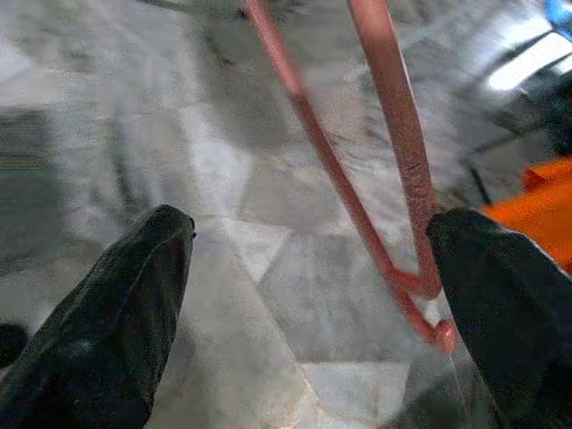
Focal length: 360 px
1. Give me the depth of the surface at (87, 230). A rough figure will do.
27 inches.
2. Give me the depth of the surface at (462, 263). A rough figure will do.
3 inches.
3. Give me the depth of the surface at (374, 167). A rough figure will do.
42 inches.
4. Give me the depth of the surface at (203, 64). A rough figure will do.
35 inches.
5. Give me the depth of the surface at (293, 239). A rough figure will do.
34 inches.
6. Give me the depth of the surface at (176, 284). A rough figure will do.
4 inches.
